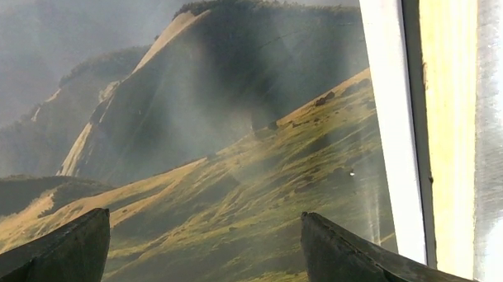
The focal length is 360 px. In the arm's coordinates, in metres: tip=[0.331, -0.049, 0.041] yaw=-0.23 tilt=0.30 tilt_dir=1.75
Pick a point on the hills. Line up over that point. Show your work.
Hills: pixel (207, 163)
Where the gripper would land: (211, 182)
Offset right in the picture ≈ -0.002 m
Offset up in the picture ≈ 0.011 m
Picture right, in the arm's axes = (cos(yaw), sin(yaw)) = (cos(-0.23), sin(-0.23)) = (0.974, -0.228)
Picture up, in the arm's axes = (-sin(yaw), cos(yaw)) = (0.228, 0.974)
Move = offset right × picture right + offset up × picture up = -0.002 × (0.974, -0.228) + 0.011 × (0.228, 0.974) = (0.001, 0.011) m
Goal = tip + move = (0.331, -0.049) + (0.001, 0.011) = (0.332, -0.038) m
Distance to move = √(0.001² + 0.011²) = 0.011 m
Lined up already (within 0.02 m)? 0.011 < 0.02, so yes
